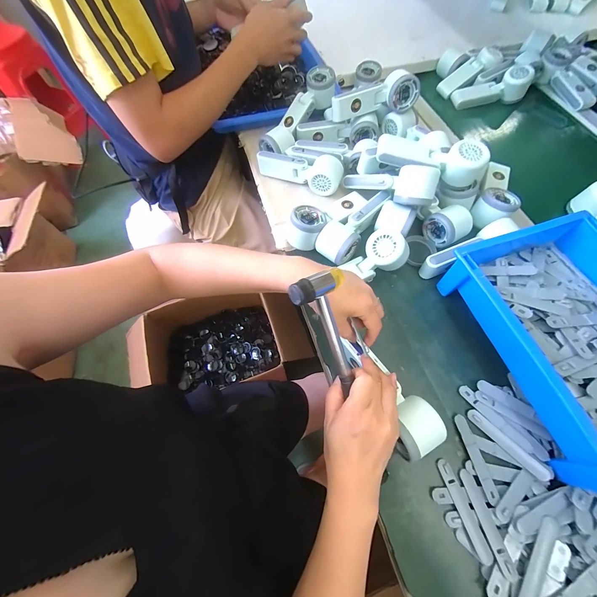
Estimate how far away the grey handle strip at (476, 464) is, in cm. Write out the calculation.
Endpoints: (459, 415), (496, 504)
Real size: about 11.9 cm
Size in the image = sqrt((496 - 459)^2 + (504 - 415)^2) = 96 px
Focal length: about 260 px
Distance = focal length * real size / size in the image = 260 * 11.9 / 96 = 32.2 cm
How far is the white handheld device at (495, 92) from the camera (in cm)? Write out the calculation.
Endpoints: (455, 108), (535, 72)
Real size: about 20.7 cm
Size in the image = sqrt((535 - 455)^2 + (108 - 72)^2) = 88 px
Distance = focal length * real size / size in the image = 260 * 20.7 / 88 = 61.2 cm
